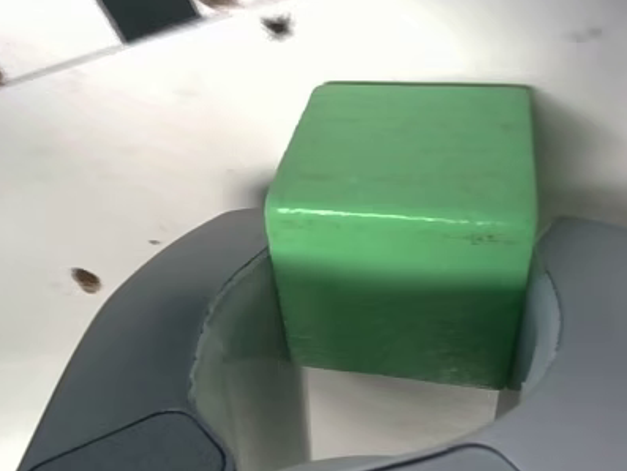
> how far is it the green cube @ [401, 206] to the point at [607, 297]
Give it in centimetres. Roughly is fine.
3
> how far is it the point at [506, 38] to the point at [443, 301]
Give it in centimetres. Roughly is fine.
5
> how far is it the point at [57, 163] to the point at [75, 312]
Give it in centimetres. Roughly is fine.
6
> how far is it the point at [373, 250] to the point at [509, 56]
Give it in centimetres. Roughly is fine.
5
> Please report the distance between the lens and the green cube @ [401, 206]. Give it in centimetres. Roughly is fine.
9
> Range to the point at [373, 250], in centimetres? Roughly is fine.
9
